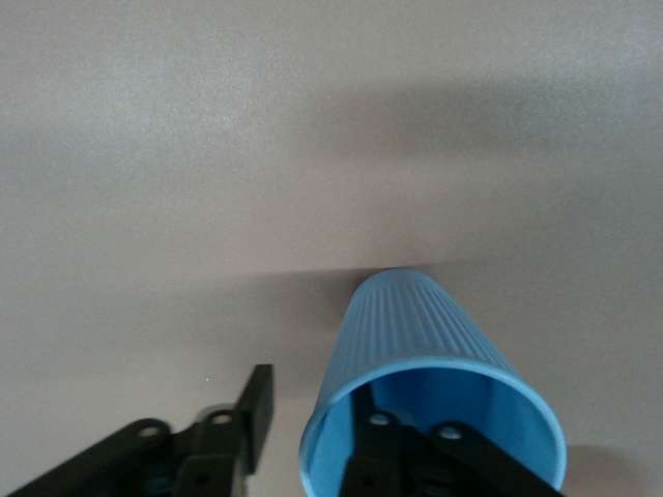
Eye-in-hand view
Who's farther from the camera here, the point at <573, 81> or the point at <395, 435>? the point at <573, 81>
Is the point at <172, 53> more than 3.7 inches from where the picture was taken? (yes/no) yes
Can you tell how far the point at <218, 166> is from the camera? 7.8 inches
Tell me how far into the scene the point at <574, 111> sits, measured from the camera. 7.3 inches
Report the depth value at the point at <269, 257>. 8.4 inches
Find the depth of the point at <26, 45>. 7.1 inches
